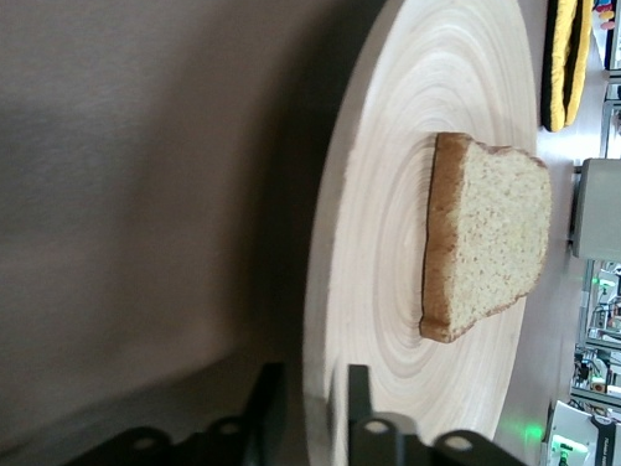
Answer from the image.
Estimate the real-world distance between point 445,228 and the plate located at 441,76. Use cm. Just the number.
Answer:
8.0
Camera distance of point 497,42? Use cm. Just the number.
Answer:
26.9
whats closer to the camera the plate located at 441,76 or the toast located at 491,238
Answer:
plate
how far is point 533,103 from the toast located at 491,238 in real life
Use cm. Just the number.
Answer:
11.6
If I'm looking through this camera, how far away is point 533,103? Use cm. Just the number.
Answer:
33.5
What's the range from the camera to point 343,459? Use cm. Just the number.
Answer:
14.8
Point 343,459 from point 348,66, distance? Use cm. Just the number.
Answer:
15.5
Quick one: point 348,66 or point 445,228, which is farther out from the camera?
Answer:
point 445,228
